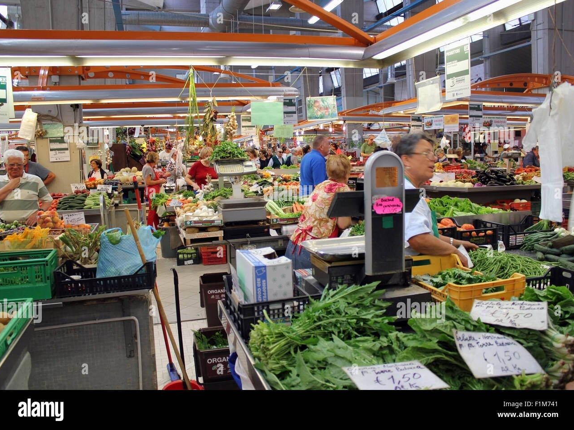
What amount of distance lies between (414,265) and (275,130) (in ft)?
23.8

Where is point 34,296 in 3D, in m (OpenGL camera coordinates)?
(-1.68, -0.54, -3.01)

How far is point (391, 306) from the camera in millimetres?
2329

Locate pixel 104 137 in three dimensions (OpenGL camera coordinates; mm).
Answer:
(-6551, 2767, -16235)

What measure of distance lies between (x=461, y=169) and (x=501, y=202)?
12.1 ft

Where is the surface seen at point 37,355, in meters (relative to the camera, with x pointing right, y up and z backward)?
(-1.73, -0.97, -3.13)

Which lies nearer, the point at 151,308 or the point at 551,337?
the point at 551,337

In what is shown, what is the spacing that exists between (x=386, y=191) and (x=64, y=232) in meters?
3.02

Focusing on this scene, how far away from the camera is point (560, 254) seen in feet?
13.5

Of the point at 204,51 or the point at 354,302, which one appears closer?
the point at 354,302

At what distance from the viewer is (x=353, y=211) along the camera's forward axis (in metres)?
2.35

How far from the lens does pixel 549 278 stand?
10.0ft

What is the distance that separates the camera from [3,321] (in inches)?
94.8

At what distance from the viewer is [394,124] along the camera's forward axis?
24736mm

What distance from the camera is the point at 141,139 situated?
77.0 feet

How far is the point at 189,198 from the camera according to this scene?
8395mm

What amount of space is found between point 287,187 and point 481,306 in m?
7.02

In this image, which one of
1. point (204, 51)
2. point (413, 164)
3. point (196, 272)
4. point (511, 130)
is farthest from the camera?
point (511, 130)

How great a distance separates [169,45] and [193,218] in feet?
8.78

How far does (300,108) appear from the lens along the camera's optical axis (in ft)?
131

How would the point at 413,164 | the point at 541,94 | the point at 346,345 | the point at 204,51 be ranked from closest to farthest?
the point at 346,345 → the point at 413,164 → the point at 204,51 → the point at 541,94

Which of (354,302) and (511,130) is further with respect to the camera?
(511,130)

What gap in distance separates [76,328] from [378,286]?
2160mm
